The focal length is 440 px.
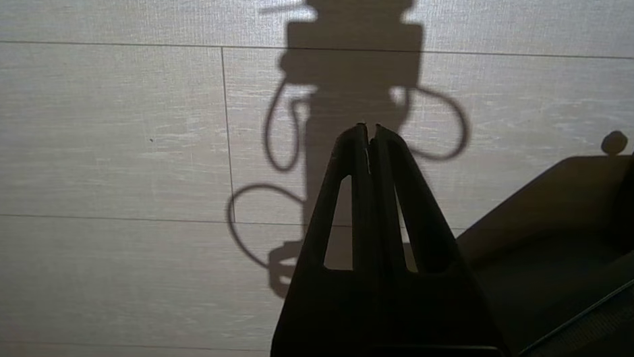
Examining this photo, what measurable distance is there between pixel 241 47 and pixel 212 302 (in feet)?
1.05

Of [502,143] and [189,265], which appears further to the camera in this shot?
[189,265]

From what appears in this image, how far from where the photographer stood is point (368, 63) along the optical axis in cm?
41.6

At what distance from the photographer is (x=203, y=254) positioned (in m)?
0.52

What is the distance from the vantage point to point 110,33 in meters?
0.41

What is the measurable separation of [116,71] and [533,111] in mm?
417

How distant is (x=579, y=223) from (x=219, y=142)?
40.6cm

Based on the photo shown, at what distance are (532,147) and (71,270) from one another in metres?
0.55

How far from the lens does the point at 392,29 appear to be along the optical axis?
1.317 ft

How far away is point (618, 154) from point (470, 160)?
0.15 metres

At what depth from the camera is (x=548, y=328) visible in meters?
0.31

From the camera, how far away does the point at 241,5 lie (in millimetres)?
398

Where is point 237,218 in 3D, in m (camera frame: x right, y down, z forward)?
(-0.090, 0.044, 0.499)

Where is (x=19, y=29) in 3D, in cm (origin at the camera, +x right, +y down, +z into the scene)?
(-28.5, -14.3, 41.9)

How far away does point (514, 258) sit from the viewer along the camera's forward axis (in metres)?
0.47

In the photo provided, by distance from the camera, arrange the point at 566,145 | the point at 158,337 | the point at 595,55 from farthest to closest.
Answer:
the point at 158,337 > the point at 566,145 > the point at 595,55

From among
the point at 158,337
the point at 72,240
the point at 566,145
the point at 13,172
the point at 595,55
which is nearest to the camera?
the point at 595,55

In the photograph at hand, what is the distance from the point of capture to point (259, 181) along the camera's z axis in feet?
1.56

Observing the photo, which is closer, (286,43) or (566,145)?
(286,43)

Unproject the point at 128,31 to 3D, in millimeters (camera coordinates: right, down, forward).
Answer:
(-179, -140, 413)

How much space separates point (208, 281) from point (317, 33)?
0.32 m

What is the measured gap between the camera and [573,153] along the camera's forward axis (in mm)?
448

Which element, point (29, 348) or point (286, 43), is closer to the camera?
point (286, 43)
